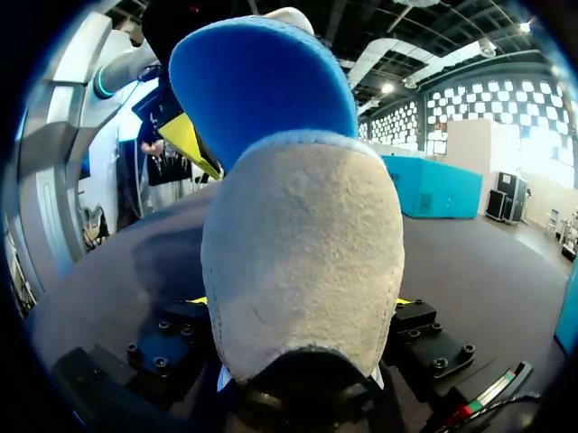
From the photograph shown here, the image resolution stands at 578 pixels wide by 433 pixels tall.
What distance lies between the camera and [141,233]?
0.863 ft

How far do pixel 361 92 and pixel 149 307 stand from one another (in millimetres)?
7876

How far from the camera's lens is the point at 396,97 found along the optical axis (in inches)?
209.94

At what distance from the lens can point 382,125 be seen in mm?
6410

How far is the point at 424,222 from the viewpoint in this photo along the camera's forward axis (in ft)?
1.194

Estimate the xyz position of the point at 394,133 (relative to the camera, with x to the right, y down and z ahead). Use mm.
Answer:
(3443, -3311, 5915)

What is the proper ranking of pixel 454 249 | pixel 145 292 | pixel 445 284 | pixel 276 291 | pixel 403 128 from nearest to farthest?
1. pixel 276 291
2. pixel 145 292
3. pixel 445 284
4. pixel 454 249
5. pixel 403 128

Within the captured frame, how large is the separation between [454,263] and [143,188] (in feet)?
8.641

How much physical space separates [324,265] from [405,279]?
0.181 metres

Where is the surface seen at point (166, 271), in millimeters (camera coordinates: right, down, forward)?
(-156, 58, 174)

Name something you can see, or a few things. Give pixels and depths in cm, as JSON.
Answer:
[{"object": "shoe", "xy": [302, 243], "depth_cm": 4.8}]

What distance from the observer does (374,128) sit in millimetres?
6555

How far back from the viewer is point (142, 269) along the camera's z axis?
6.64 inches

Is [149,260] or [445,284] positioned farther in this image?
[149,260]

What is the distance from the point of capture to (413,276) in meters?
0.185

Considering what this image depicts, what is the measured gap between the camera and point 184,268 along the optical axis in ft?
0.609

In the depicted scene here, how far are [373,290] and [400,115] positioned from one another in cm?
757.7

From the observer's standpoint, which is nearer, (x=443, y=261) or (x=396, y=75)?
(x=443, y=261)
